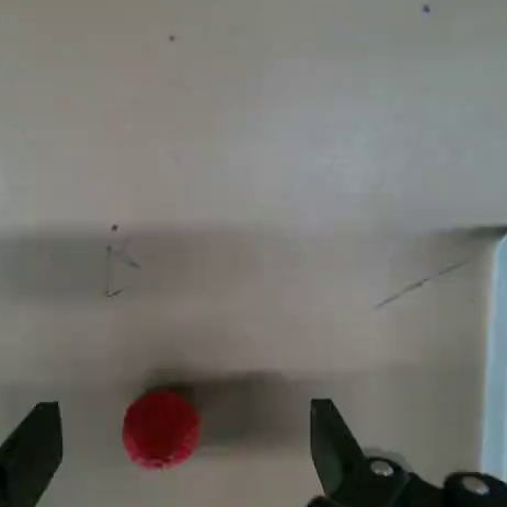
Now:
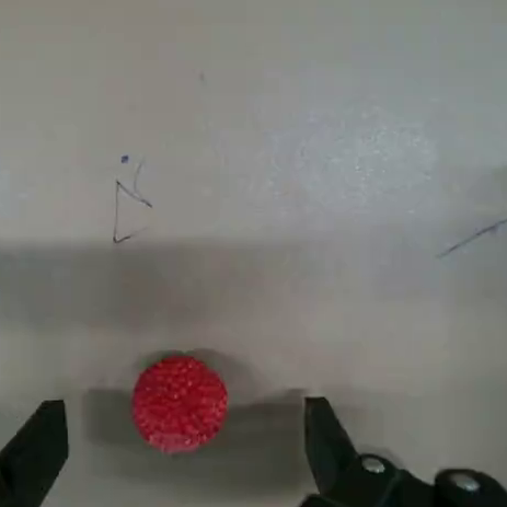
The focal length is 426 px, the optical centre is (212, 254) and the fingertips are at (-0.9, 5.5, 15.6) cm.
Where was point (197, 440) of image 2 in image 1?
[175, 461]
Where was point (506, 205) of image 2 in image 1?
[431, 265]
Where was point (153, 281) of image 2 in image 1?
[140, 327]
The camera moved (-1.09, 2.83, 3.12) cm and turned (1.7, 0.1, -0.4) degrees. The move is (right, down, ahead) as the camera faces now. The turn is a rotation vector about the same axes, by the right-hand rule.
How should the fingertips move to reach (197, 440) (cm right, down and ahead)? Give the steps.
Same point in image 1: (175, 461)
Lens distortion: small
With the camera's turn undone = (175, 461) rotated by (-1.7, -0.1, 0.4) degrees = (172, 477)
Shift in y = 477 - 440 = 37 px
Pixels from centre = 477 - 254 = 223 px
Depth = (focal length * move down - pixels from centre * move ahead) / shift = (426 * 2.83 - 223 * 3.12) / 37 = (1205.58 - 695.76) / 37 = 509.82 / 37 = 13.8 cm
Right of the camera = (x - centre x) * depth / focal length = (197 - 212) * 13.8 / 426 = -0.5 cm
Down from the camera = (y - centre y) * depth / focal length = (440 - 254) * 13.8 / 426 = 6.0 cm
From the fingertips = (right, down, depth) - fingertips = (-0.5, 6.0, 13.8) - (-0.9, 5.5, 15.6) = (0.4, 0.5, -1.8) cm
Would the fingertips close on that exact spot? yes
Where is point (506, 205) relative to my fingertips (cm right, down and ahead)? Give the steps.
Same point in image 1: (431, 265)
Lens distortion: small
With the camera's turn undone = (431, 265) rotated by (-1.7, -0.1, 0.4) degrees = (430, 279)
Shift in x = 430 - 506 = -76 px
Pixels from centre = 430 - 212 = 218 px
Depth = (focal length * move right - pixels from centre * move ahead) / shift = (426 * (-1.09) - 218 * 3.12) / (-76) = (-464.34 - 680.16) / (-76) = -1144.5 / (-76) = 15.1 cm
Right of the camera ~ 10.6 cm
Down from the camera ~ -1.8 cm
From the fingertips = (right, down, depth) - fingertips = (10.6, -1.8, 15.1) - (-0.9, 5.5, 15.6) = (11.5, -7.3, -0.5) cm
Would the fingertips close on that exact spot? no
